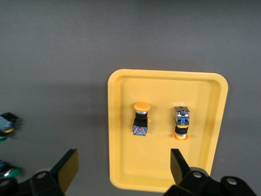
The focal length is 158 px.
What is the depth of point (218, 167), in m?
0.434
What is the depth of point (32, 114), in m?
0.438
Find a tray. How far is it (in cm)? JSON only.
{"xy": [163, 172], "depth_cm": 45.3}
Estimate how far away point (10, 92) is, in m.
0.425
